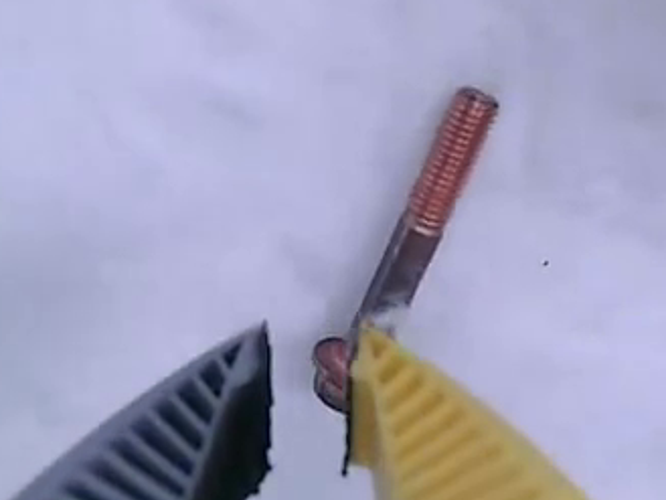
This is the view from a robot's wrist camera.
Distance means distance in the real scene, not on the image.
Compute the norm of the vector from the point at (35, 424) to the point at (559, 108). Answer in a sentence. A straight line from the point at (35, 424) to the point at (559, 108) would be 14.3 cm long.
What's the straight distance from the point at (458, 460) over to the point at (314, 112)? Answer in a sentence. The segment joining the point at (458, 460) and the point at (314, 112) has a length of 9.5 cm.
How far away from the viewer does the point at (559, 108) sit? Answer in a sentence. In camera coordinates, the point at (559, 108) has a depth of 18.4 cm.
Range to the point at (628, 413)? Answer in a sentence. The camera depth at the point at (628, 413) is 22.2 cm.
